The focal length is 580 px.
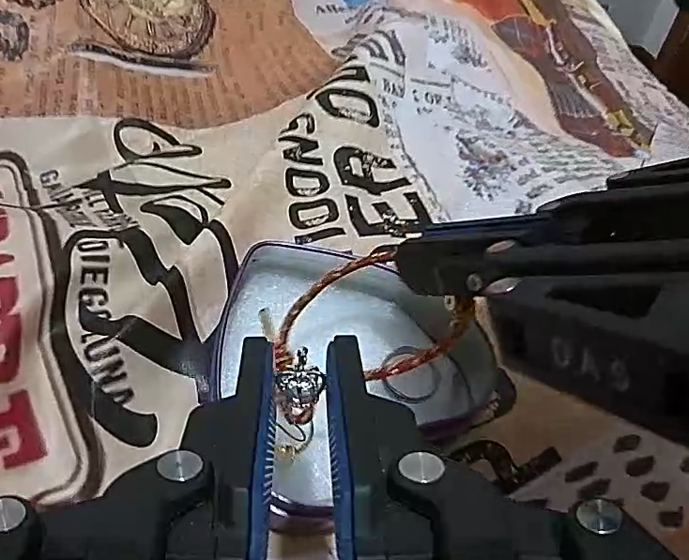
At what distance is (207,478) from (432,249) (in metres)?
0.109

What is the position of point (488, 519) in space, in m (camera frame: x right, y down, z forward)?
(0.020, 0.033, 0.073)

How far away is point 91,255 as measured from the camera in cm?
21.0

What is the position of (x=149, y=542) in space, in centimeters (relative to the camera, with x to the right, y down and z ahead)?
(-2.4, 3.4, 6.5)

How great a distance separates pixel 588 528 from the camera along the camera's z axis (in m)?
0.070

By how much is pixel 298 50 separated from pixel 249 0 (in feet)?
0.275

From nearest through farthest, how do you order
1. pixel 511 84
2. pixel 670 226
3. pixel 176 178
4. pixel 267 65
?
pixel 670 226 < pixel 176 178 < pixel 511 84 < pixel 267 65

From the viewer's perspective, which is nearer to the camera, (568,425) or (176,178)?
(568,425)

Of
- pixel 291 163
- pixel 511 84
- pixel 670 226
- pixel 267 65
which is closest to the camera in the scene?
pixel 670 226

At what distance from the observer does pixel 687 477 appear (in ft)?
0.548

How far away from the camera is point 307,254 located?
222mm

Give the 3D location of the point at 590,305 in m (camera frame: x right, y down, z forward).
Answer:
(0.049, 0.006, 0.107)

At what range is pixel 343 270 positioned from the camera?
0.682 ft

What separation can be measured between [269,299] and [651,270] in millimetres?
142

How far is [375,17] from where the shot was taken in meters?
0.444

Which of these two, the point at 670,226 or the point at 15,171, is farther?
the point at 15,171

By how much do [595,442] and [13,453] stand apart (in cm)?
19.9

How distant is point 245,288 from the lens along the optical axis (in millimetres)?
214

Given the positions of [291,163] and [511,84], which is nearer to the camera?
[291,163]

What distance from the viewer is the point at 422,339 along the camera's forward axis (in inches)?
8.50

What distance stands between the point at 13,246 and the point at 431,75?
286 millimetres

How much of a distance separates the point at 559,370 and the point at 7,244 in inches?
8.14

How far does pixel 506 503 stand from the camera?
80 mm
